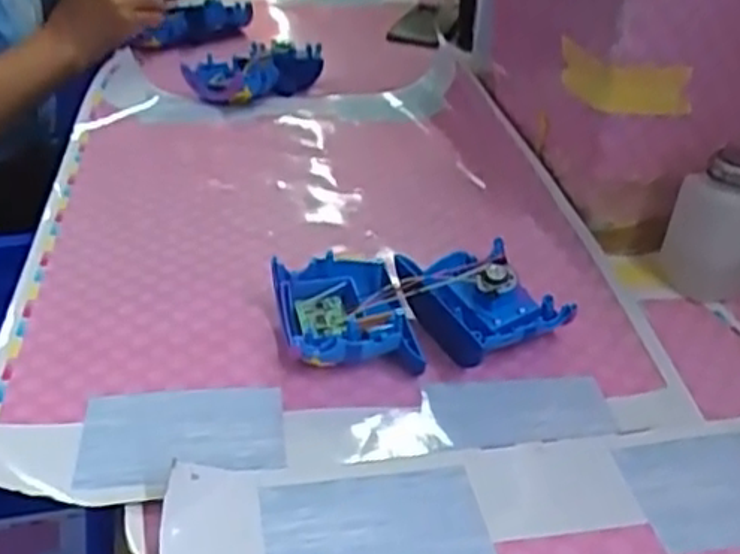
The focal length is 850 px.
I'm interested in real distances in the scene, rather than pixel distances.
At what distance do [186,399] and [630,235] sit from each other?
0.354 m

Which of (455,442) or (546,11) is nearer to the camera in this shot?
(455,442)

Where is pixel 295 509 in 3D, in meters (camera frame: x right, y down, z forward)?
(-0.037, 0.116, 0.423)

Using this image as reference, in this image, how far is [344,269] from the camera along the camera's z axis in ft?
1.803

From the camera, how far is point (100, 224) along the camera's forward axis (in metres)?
0.636

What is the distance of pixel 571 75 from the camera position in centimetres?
62.2

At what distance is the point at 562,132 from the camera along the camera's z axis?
2.169 feet

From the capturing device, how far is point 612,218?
24.97 inches

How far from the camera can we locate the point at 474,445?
0.469 metres

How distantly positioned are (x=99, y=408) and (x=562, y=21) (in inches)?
19.52

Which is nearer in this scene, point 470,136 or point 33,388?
point 33,388

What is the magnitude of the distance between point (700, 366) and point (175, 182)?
0.426 m

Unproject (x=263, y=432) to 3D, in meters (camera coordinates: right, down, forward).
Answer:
(-0.059, 0.086, 0.469)

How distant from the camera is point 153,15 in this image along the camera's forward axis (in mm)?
999

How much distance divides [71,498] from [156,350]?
11.9cm

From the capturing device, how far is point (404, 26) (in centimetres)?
117.5

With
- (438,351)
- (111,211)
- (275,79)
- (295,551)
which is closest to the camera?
(295,551)

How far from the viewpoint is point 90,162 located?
726mm

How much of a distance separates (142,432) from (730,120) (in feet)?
1.515

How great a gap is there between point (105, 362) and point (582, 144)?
1.203 feet

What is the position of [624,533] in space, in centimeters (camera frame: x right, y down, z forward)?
(12.6, 12.8, 42.3)

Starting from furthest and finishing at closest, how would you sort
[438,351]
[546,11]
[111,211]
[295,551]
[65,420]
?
[546,11] > [111,211] > [438,351] > [65,420] > [295,551]

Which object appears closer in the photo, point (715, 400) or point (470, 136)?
point (715, 400)
